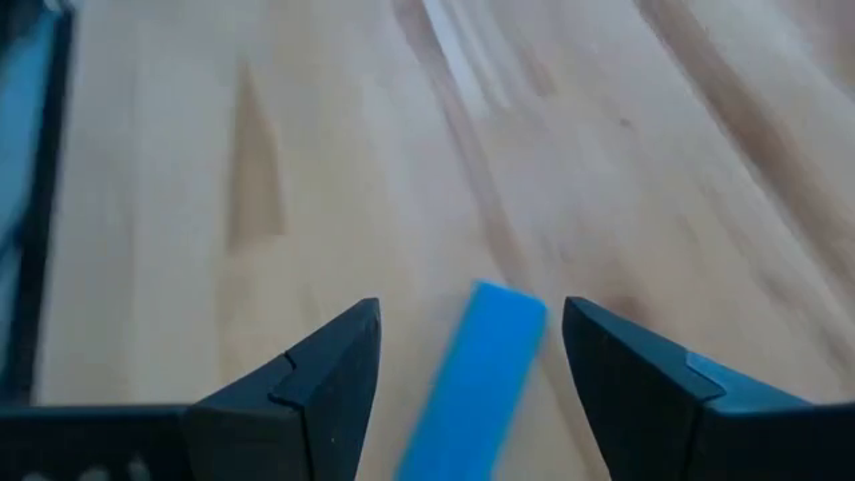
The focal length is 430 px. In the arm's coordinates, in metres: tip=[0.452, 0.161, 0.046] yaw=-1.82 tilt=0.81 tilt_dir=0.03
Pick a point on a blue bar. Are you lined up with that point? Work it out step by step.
Blue bar: at (481, 368)
Where the gripper would land if it went straight down: (496, 341)
Offset right in the picture ≈ -0.005 m
Offset up in the picture ≈ -0.009 m
Picture right, in the arm's axes = (cos(yaw), sin(yaw)) = (cos(-1.82), sin(-1.82)) = (-0.247, -0.969)
Picture up, in the arm's axes = (-sin(yaw), cos(yaw)) = (0.969, -0.247)
Move = offset right × picture right + offset up × picture up = -0.005 × (-0.247, -0.969) + (-0.009) × (0.969, -0.247) = (-0.007, 0.007) m
Target = tip + move = (0.452, 0.161) + (-0.007, 0.007) = (0.445, 0.168) m
Distance to move = √((-0.007)² + 0.007²) = 0.010 m
Lined up (within 0.02 m)? 0.010 < 0.02, so yes
